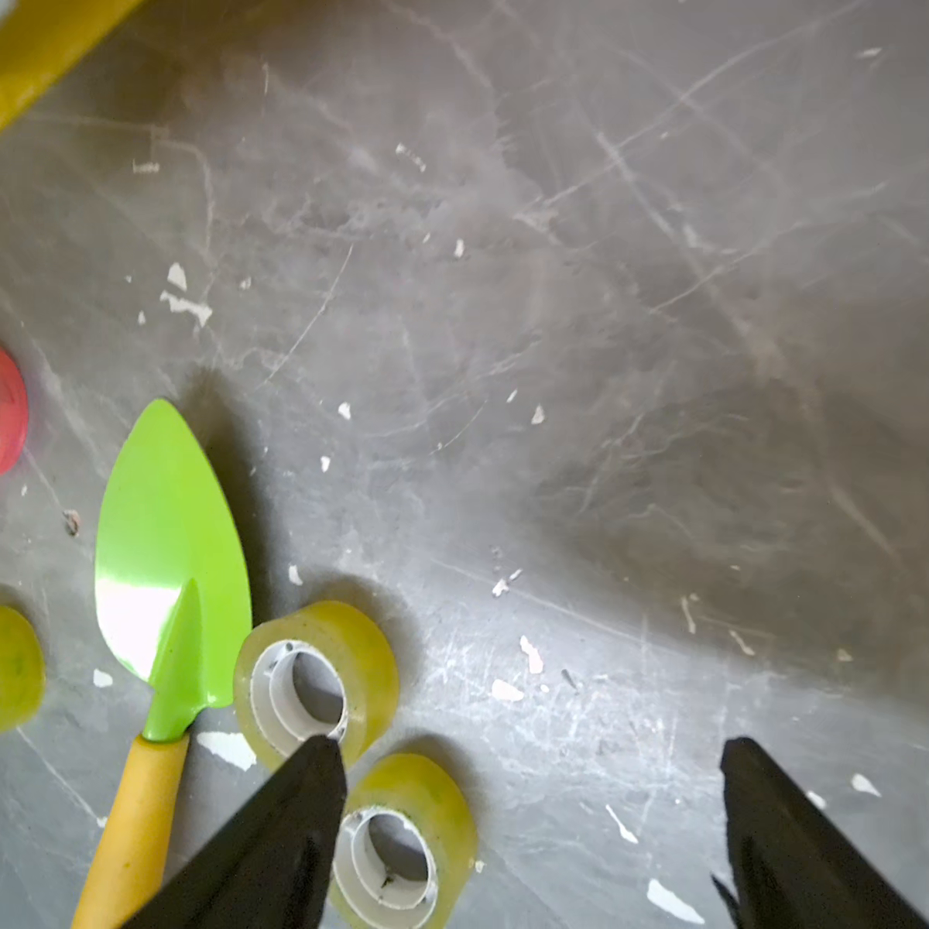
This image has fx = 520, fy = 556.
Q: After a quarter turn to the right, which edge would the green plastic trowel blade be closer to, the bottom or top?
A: top
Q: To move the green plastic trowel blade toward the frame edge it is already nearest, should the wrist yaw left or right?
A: right
